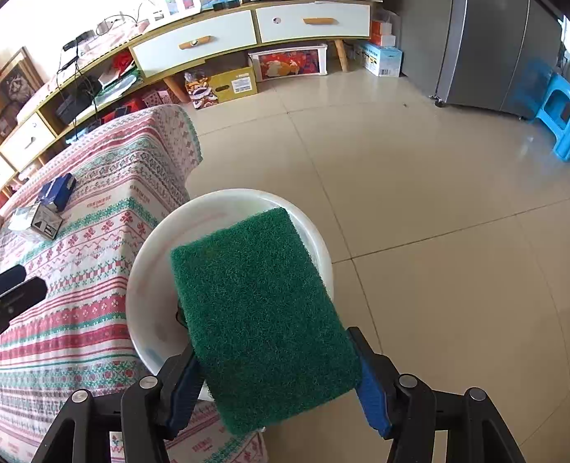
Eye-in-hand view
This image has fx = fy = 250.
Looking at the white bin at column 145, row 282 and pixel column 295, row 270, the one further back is the white bin at column 145, row 282.
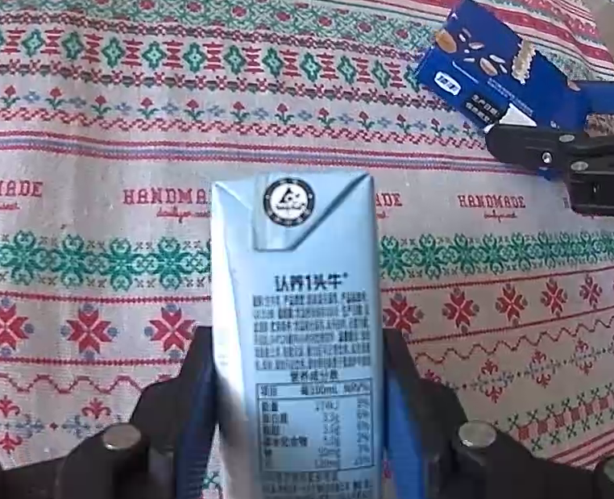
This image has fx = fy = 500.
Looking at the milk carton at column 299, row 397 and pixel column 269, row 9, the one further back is pixel column 269, row 9.
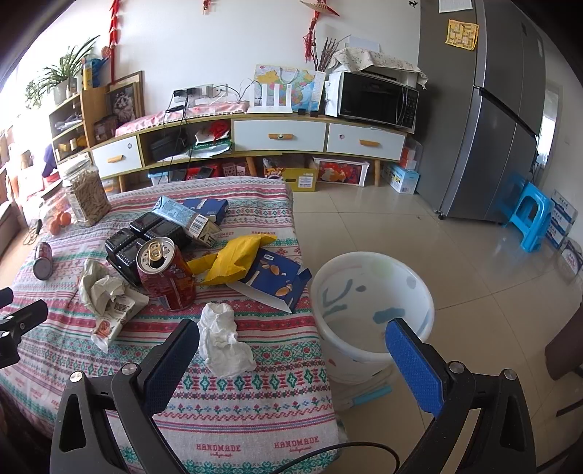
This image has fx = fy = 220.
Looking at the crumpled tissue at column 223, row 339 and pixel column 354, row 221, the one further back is pixel column 354, row 221.
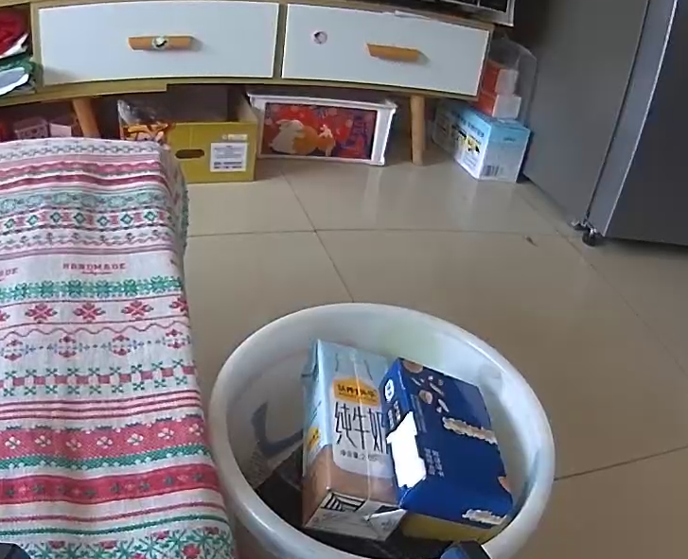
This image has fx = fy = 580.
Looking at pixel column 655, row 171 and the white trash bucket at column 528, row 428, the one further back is pixel column 655, row 171.
